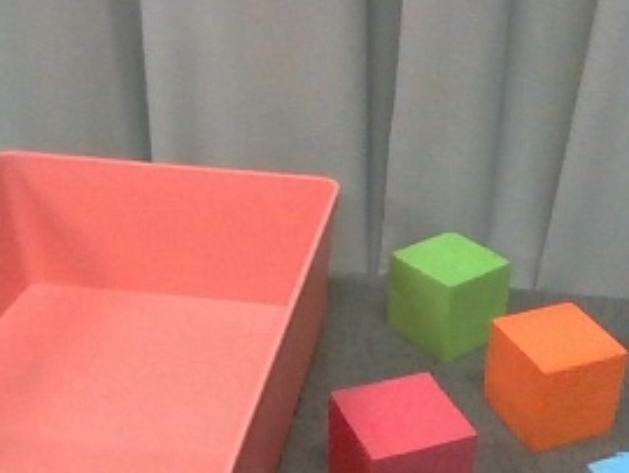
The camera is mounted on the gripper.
Question: Depth to the spot at x=164, y=103, please. Use centimetres. Reply in plain English.
Answer: The distance from the camera to the spot at x=164, y=103 is 72.9 cm.

Question: camera to the spot at x=175, y=341 distance pls
Use centimetres. Reply in plain English.
Answer: The spot at x=175, y=341 is at a depth of 65.0 cm.

Question: What's the z-distance of the spot at x=234, y=31 from the camera? Use centimetres. Reply in plain English.
Answer: The spot at x=234, y=31 appears at a camera distance of 69.9 cm.

